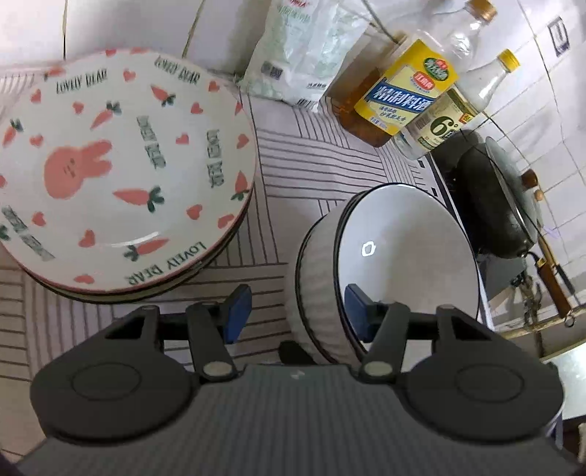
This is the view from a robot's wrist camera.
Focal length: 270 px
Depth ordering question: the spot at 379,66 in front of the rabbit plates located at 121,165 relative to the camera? nope
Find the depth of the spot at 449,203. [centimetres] 42.8 centimetres
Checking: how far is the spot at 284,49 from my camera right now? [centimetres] 22.4 centimetres
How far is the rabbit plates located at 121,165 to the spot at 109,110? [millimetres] 57 millimetres
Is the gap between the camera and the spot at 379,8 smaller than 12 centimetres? nope
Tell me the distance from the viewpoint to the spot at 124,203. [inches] 5.8 inches
